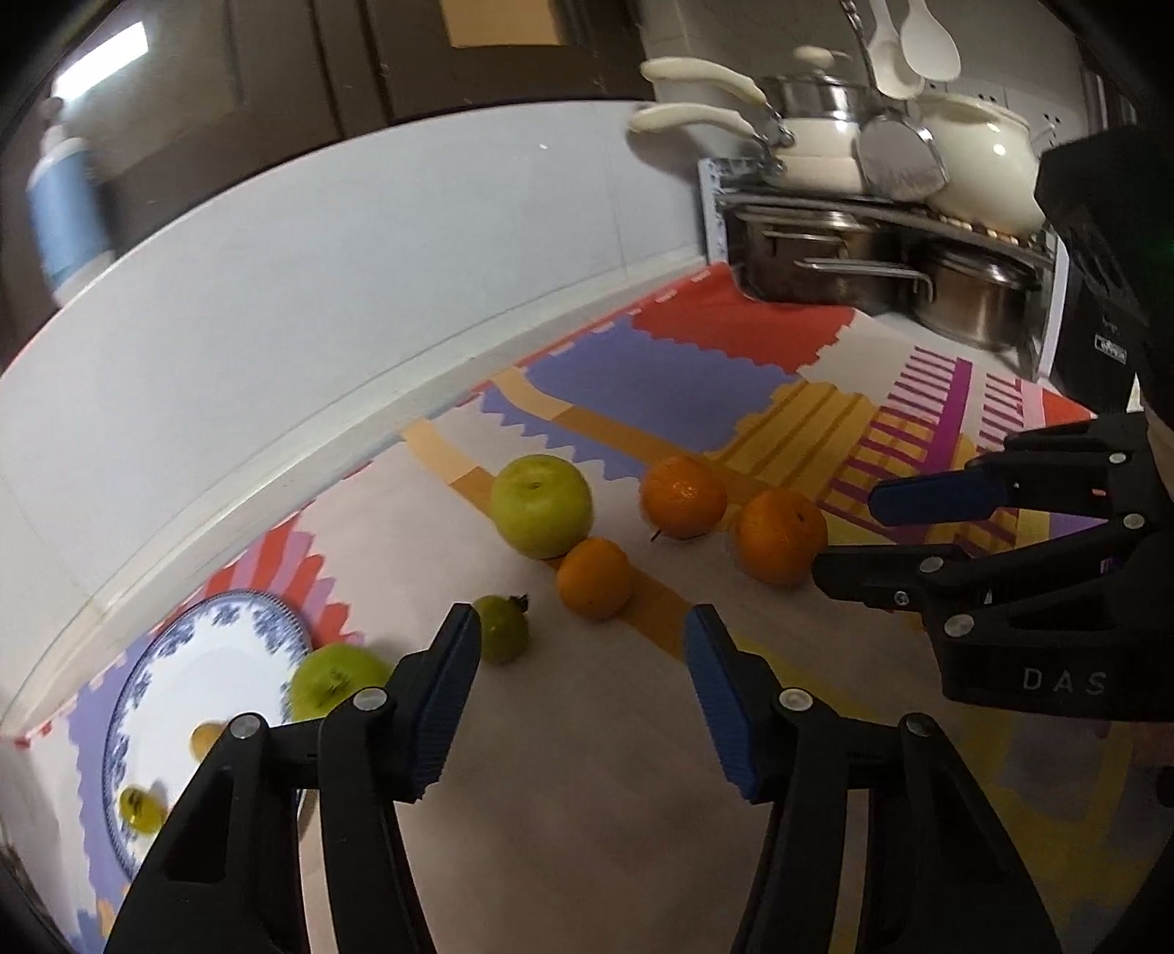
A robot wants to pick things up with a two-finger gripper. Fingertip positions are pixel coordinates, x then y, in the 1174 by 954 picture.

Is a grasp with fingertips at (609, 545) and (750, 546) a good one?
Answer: No

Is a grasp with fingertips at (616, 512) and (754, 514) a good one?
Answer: Yes

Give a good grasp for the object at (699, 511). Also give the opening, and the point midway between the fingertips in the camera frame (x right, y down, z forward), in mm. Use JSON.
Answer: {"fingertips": [[610, 525], [754, 502]], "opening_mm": 74, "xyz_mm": [50, 8, 216]}

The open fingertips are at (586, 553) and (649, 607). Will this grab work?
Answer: Yes

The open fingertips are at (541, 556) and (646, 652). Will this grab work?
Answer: Yes

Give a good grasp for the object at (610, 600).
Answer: [[534, 569], [663, 633]]

